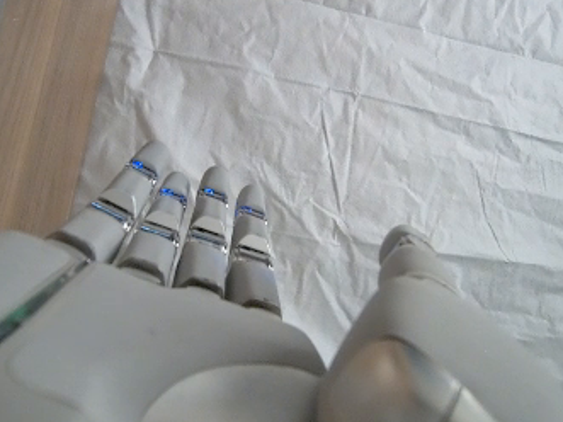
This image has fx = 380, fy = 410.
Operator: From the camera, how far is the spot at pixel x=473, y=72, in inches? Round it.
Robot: ~24 in
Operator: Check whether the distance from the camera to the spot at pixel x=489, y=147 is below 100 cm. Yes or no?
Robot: yes
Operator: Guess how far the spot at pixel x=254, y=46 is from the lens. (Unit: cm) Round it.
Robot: ~53 cm
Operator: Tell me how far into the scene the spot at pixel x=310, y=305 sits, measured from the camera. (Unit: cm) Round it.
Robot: ~55 cm
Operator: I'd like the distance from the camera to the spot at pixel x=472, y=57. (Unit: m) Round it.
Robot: ~0.61 m
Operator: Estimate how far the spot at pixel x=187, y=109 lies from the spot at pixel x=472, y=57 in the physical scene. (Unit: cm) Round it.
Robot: ~45 cm
